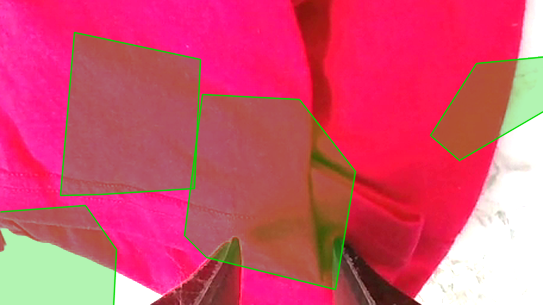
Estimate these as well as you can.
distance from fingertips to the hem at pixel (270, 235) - 8 mm
